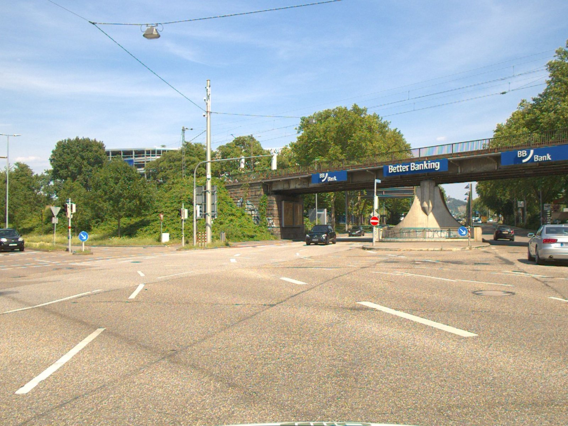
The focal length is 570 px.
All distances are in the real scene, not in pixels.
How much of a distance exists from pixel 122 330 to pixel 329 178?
47605mm

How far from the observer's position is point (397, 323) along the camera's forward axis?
7.55 meters

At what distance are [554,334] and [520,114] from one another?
74.0m

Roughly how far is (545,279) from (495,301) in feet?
15.1

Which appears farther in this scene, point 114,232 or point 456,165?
point 114,232

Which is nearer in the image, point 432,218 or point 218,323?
point 218,323

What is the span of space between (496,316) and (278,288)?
467 centimetres

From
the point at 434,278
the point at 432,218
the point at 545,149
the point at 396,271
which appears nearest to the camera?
the point at 434,278

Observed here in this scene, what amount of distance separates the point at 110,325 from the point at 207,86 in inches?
1608

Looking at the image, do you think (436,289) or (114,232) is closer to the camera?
(436,289)

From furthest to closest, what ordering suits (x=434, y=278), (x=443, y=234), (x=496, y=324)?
(x=443, y=234) > (x=434, y=278) > (x=496, y=324)

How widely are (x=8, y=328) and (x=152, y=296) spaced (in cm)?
301

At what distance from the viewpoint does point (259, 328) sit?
24.4 feet

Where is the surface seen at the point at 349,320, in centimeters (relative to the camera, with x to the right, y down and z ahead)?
(89, 141, 784)

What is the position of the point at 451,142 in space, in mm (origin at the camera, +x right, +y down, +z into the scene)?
(12869, -5174, 43792)

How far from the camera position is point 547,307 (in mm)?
8739

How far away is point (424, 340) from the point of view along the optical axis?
660 centimetres

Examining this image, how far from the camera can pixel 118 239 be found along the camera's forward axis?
60231mm

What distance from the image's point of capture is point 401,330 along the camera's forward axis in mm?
7133

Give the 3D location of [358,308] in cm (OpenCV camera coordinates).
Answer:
(115, 142, 892)

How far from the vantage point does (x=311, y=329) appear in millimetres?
7251

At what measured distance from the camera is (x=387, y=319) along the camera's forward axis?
788cm

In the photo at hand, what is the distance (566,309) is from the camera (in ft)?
28.4
